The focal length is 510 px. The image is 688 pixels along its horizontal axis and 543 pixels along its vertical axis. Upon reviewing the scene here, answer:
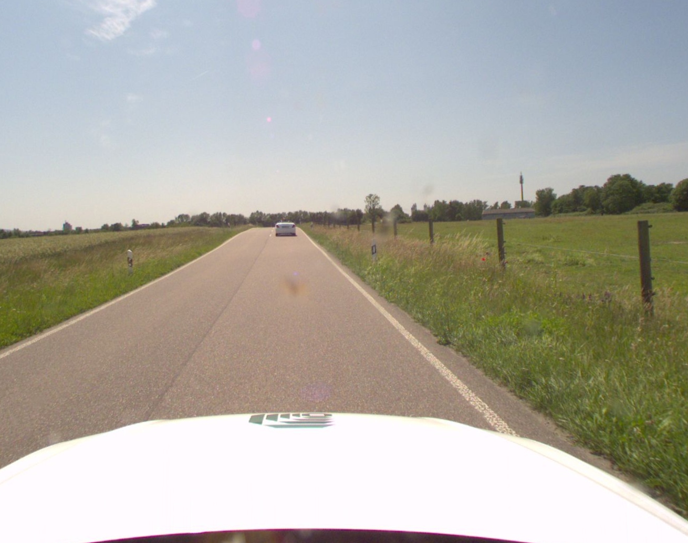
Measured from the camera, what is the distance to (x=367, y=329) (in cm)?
728

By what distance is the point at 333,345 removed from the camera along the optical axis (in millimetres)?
6340

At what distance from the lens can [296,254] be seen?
70.3ft

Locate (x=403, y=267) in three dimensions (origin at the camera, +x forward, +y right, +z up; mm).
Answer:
(12000, 1303, 105)

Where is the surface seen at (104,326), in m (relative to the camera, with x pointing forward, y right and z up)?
(7.74, -3.80, -0.87)

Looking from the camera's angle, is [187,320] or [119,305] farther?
[119,305]

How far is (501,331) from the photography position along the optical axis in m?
6.10

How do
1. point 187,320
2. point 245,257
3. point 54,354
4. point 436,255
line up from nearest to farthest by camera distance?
point 54,354
point 187,320
point 436,255
point 245,257

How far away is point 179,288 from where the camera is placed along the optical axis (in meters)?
12.1

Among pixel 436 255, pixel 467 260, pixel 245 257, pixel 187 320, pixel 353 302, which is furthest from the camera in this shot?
pixel 245 257

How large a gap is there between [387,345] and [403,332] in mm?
710

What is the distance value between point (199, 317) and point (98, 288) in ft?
16.4

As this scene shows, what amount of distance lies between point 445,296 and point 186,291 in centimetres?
573

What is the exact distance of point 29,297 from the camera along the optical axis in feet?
26.0

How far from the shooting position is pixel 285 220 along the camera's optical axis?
4322cm

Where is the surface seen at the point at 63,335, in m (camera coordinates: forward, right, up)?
(7.37, -4.26, -0.97)

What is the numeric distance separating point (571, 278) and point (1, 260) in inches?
722

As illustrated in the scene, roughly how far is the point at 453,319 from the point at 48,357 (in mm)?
5127

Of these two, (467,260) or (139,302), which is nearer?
(139,302)

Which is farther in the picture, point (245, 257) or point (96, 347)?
point (245, 257)

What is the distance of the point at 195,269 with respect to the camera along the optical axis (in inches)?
676

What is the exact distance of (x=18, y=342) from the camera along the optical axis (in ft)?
22.9

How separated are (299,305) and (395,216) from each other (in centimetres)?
1301
